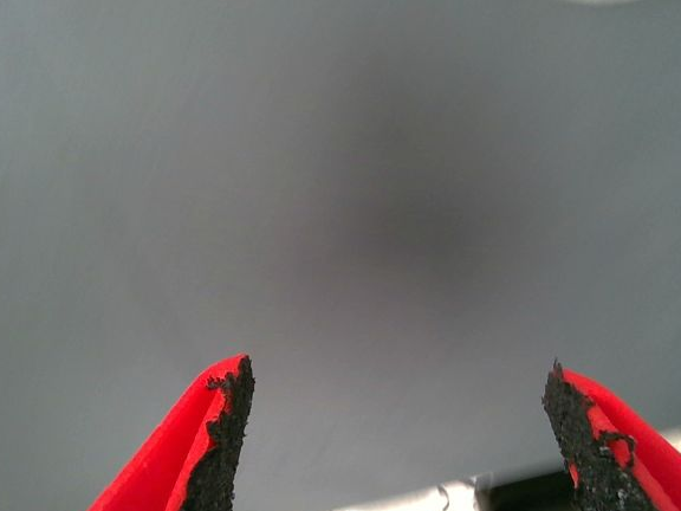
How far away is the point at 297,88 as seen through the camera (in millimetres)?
213

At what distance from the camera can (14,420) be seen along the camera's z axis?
0.283 metres

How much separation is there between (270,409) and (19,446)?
0.160m

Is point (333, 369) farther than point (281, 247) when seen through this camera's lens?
Yes

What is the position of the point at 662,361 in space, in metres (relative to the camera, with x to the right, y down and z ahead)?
(0.204, 0.067, 0.280)

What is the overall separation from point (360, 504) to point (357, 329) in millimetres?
148

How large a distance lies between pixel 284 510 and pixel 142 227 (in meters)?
0.222

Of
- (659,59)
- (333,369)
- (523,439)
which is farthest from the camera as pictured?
(523,439)

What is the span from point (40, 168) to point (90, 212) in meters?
0.028

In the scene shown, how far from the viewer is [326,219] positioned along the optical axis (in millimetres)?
237

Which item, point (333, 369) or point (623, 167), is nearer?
point (623, 167)

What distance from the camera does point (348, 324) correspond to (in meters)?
0.263

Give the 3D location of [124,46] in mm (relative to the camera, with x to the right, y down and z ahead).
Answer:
(-92, -89, 202)

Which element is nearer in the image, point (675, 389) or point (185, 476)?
point (185, 476)

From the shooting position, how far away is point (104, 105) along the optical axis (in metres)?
0.211

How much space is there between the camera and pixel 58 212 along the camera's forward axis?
23.1 centimetres

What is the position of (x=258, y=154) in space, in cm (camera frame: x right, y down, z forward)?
(-3.9, -4.8, 22.3)

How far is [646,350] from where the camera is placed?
27.6cm

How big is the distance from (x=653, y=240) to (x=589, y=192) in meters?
0.051

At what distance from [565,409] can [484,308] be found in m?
0.180

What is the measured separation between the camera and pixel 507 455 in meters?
0.309

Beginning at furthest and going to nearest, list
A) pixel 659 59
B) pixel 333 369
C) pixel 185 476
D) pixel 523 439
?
pixel 523 439 → pixel 333 369 → pixel 659 59 → pixel 185 476

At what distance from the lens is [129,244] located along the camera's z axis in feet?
0.780
